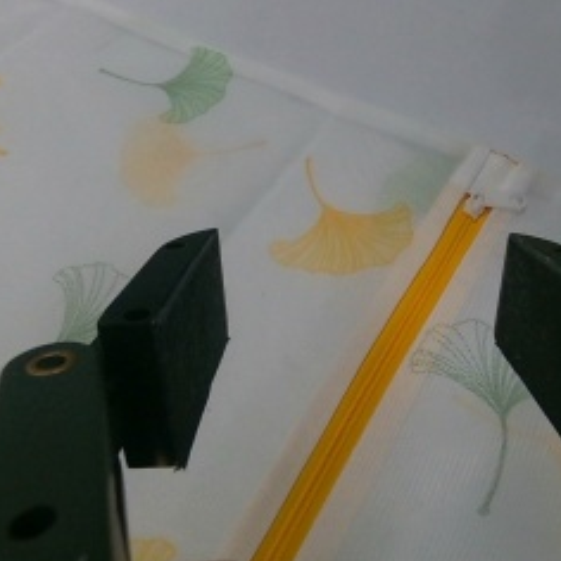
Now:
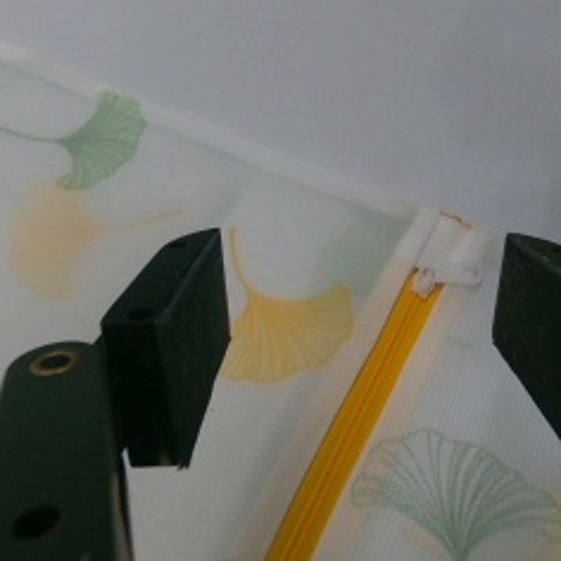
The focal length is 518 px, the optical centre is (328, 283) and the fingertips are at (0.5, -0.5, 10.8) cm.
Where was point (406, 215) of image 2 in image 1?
[460, 152]
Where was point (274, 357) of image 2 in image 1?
[346, 257]
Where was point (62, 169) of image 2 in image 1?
[163, 108]
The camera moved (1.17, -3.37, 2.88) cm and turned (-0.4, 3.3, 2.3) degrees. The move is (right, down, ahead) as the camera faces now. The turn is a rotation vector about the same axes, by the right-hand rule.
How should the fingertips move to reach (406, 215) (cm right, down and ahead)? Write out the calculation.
Same point in image 1: (460, 152)
Lens distortion: small
Without the rotation = (460, 152) rotated by (0.4, -3.3, -2.3) degrees = (424, 145)
Disparity in y = 145 − 215 = -70 px
Pixels from centre = 145 − 283 = -138 px
Depth = (focal length × move down − pixels from centre × move ahead) ÷ disparity = (518 × (-3.37) − (-138) × 2.88) ÷ (-70) = (-1745.66 − (-397.44)) ÷ (-70) = -1348.22 ÷ (-70) = 19.3 cm
Right of the camera = (x − centre x) × depth ÷ focal length = (406 − 328) × 19.3 ÷ 518 = 2.9 cm
Down from the camera = (y − centre y) × depth ÷ focal length = (215 − 283) × 19.3 ÷ 518 = -2.5 cm
Offset = (right, down, depth) − fingertips = (2.9, -2.5, 19.3) − (0.5, -0.5, 10.8) = (2.4, -2.0, 8.5) cm
Between the fingers? no
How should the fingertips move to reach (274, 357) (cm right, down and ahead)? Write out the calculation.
Same point in image 1: (346, 257)
Lens distortion: small
Without the rotation = (346, 257) rotated by (0.4, -3.3, -2.3) degrees = (315, 253)
Disparity in y = 253 − 357 = -104 px
Pixels from centre = 253 − 283 = -30 px
Depth = (focal length × move down − pixels from centre × move ahead) ÷ disparity = (518 × (-3.37) − (-30) × 2.88) ÷ (-104) = (-1745.66 − (-86.4)) ÷ (-104) = -1659.26 ÷ (-104) = 16.0 cm
Right of the camera = (x − centre x) × depth ÷ focal length = (274 − 328) × 16.0 ÷ 518 = -1.7 cm
Down from the camera = (y − centre y) × depth ÷ focal length = (357 − 283) × 16.0 ÷ 518 = 2.3 cm
Offset = (right, down, depth) − fingertips = (-1.7, 2.3, 16.0) − (0.5, -0.5, 10.8) = (-2.2, 2.8, 5.2) cm
Between the fingers? no
